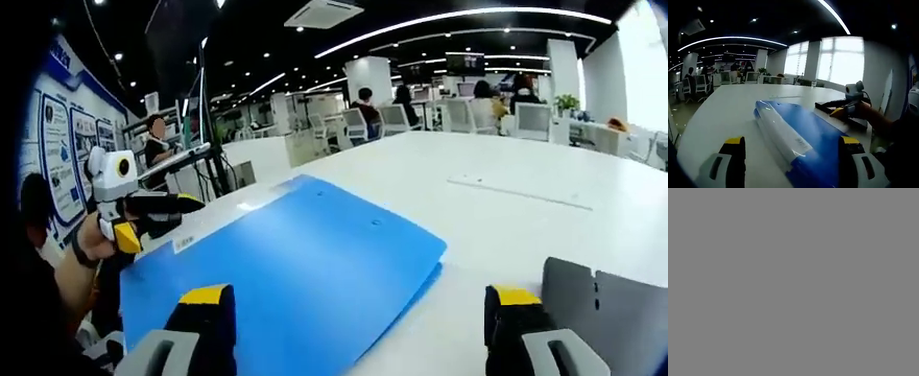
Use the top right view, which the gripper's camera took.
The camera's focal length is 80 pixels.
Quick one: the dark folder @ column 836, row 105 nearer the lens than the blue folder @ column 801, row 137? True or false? False.
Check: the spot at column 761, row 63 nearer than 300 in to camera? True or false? True.
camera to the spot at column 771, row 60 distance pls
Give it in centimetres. 665.5 cm.
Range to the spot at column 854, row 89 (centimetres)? 25.8 cm.
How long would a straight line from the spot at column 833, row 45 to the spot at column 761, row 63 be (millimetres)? 5426 mm.
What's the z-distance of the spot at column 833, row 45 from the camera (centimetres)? 221.2 cm.
